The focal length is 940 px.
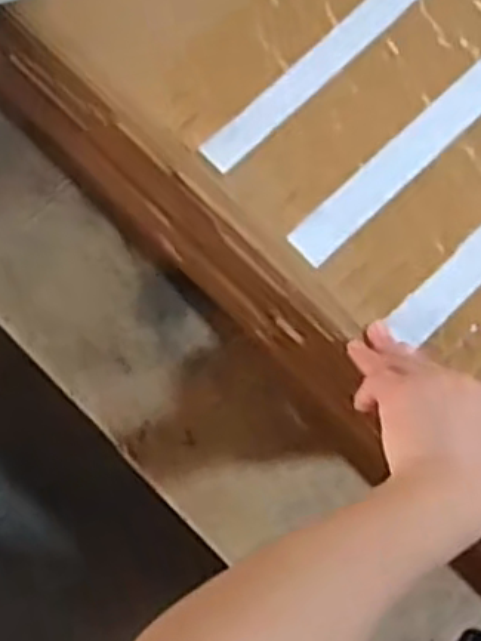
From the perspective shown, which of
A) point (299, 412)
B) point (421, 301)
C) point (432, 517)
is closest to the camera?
point (432, 517)

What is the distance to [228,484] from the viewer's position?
729mm

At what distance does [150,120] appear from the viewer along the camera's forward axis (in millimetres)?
644

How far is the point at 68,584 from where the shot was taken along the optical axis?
128.5cm

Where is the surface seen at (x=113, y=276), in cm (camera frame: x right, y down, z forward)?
(-10.4, -3.5, 77.0)

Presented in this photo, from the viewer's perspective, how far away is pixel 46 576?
1287 millimetres

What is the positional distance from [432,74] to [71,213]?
1.029ft

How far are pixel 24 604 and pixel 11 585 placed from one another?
33mm

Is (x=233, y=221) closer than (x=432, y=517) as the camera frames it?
No

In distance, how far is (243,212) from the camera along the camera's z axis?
62.5cm

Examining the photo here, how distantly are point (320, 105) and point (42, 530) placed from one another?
2.765 feet

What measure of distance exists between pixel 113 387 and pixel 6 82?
25.5 centimetres

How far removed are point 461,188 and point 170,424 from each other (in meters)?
0.29

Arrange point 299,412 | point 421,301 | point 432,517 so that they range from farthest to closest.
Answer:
point 299,412 → point 421,301 → point 432,517

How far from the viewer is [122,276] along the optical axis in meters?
0.77

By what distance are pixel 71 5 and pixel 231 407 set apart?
31.7 cm

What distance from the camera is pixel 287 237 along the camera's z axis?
619mm

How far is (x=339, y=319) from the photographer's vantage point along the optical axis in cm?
60.7

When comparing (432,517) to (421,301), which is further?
(421,301)

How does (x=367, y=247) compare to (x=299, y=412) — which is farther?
(x=299, y=412)

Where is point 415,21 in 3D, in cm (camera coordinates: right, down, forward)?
(11.9, -20.2, 65.9)

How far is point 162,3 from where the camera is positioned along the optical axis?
67.0cm

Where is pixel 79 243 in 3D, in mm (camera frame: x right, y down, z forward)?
(-133, -62, 781)
